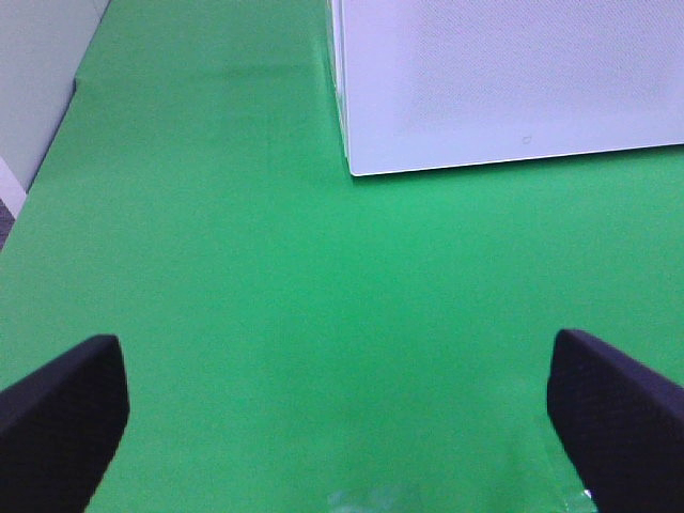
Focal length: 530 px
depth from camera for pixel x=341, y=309 The depth of pixel x=341, y=309 is 0.449 m.
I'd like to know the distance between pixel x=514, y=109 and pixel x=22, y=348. The 3D distance between pixel x=514, y=109 and pixel x=22, y=348 comes to 0.493 m.
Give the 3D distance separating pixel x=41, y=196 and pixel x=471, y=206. Measured point to point, pixel x=41, y=196 and pixel x=471, y=206 are 0.469 m apart.
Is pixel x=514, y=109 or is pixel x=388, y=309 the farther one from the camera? Comparing how far pixel x=514, y=109 and pixel x=388, y=309 are from the camera, the farther is pixel x=514, y=109.
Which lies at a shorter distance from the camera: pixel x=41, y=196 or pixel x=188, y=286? Of pixel x=188, y=286 and pixel x=41, y=196, the one nearer the lens is pixel x=188, y=286.
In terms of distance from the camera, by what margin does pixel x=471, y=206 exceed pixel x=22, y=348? Pixel x=471, y=206 sits deeper in the scene than pixel x=22, y=348, by 0.088 m.
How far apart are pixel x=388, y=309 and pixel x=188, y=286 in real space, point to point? The distance from pixel x=388, y=309 to pixel x=188, y=286 is 0.181 m.
